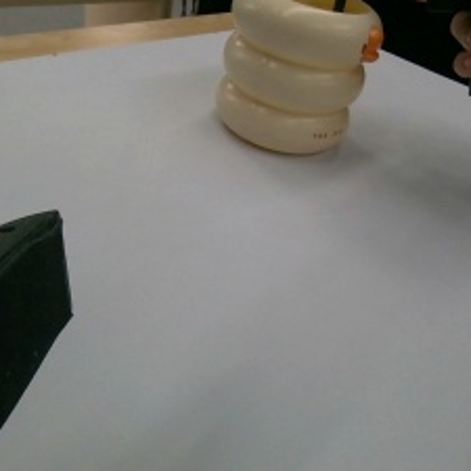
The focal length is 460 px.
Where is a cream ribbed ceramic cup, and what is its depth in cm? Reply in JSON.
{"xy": [298, 47], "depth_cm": 27.7}
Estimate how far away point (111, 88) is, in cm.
35.7
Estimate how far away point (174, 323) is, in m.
0.199
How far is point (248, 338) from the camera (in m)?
0.200
